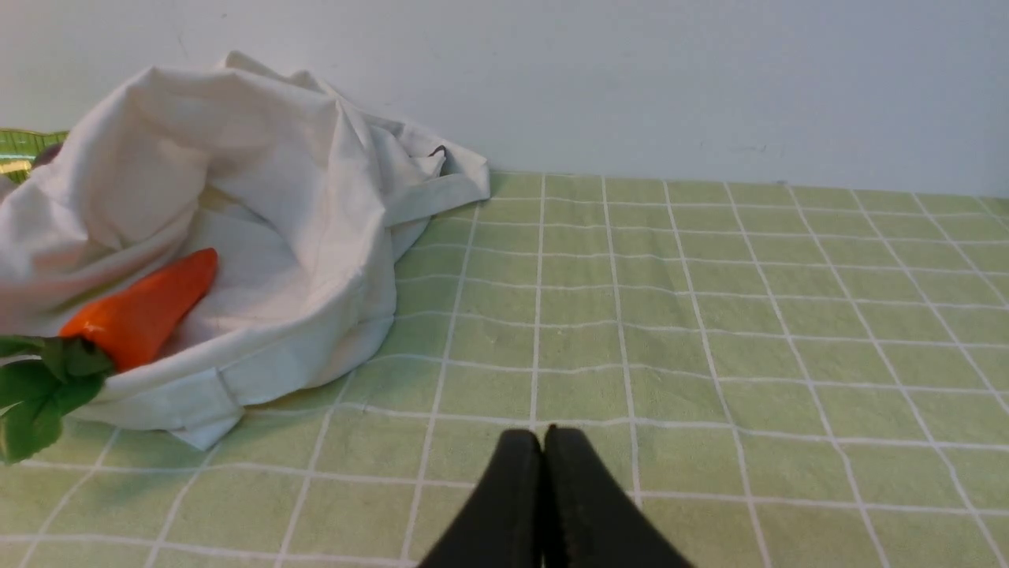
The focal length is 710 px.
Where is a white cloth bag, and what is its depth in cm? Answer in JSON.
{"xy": [225, 158], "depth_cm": 43.5}
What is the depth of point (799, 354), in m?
0.39
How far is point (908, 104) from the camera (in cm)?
52.1
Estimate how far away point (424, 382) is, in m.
0.36
